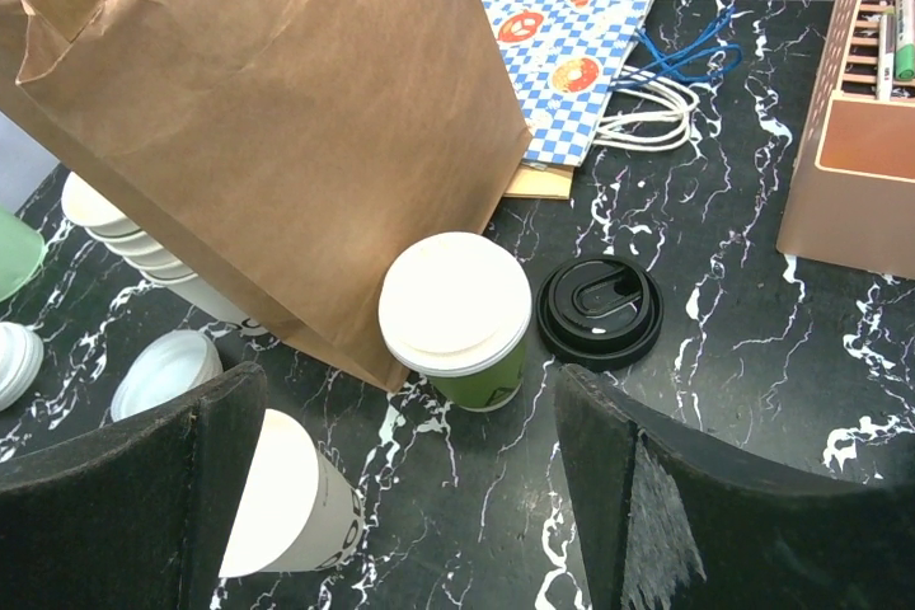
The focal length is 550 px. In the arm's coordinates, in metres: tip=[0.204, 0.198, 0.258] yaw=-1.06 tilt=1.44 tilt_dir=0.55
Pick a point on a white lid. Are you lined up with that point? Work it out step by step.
White lid: at (454, 311)
Where the gripper would land if it went straight down: (521, 536)
Offset right in the image ~ -0.013 m
Offset up in the image ~ 0.099 m
Image right, in the arm's axes = (cos(yaw), sin(yaw)) = (cos(-1.06), sin(-1.06)) = (0.489, -0.872)
Image up, in the arm's axes = (-sin(yaw), cos(yaw)) = (0.872, 0.489)
Move = offset right * image right + offset up * image up = -0.013 * (0.489, -0.872) + 0.099 * (0.872, 0.489) = (0.080, 0.060) m
New position = tip + move = (0.204, 0.198) + (0.080, 0.060) = (0.284, 0.258) m
Length of the move = sqrt(0.080**2 + 0.060**2) = 0.100 m
Lined up (within 0.02 m)? 0.100 >= 0.02, so no
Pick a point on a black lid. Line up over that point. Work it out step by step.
Black lid: at (600, 295)
Where the gripper would land if it went straight down: (521, 536)
Offset right in the image ~ 0.075 m
Offset up in the image ~ 0.152 m
Image right, in the arm's axes = (cos(yaw), sin(yaw)) = (cos(-1.06), sin(-1.06)) = (0.489, -0.872)
Image up, in the arm's axes = (-sin(yaw), cos(yaw)) = (0.872, 0.489)
Move = offset right * image right + offset up * image up = 0.075 * (0.489, -0.872) + 0.152 * (0.872, 0.489) = (0.169, 0.009) m
New position = tip + move = (0.204, 0.198) + (0.169, 0.009) = (0.373, 0.207) m
Length of the move = sqrt(0.169**2 + 0.009**2) = 0.169 m
Already lined up (within 0.02 m)? 0.169 >= 0.02, so no
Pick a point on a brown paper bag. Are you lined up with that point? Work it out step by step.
Brown paper bag: at (296, 130)
Where the gripper would land if it went straight down: (521, 536)
Offset right in the image ~ -0.060 m
Offset up in the image ~ 0.140 m
Image right, in the arm's axes = (cos(yaw), sin(yaw)) = (cos(-1.06), sin(-1.06)) = (0.489, -0.872)
Image up, in the arm's axes = (-sin(yaw), cos(yaw)) = (0.872, 0.489)
Move = offset right * image right + offset up * image up = -0.060 * (0.489, -0.872) + 0.140 * (0.872, 0.489) = (0.093, 0.121) m
New position = tip + move = (0.204, 0.198) + (0.093, 0.121) = (0.297, 0.319) m
Length of the move = sqrt(0.093**2 + 0.121**2) = 0.153 m
Lined up (within 0.02 m)? 0.153 >= 0.02, so no
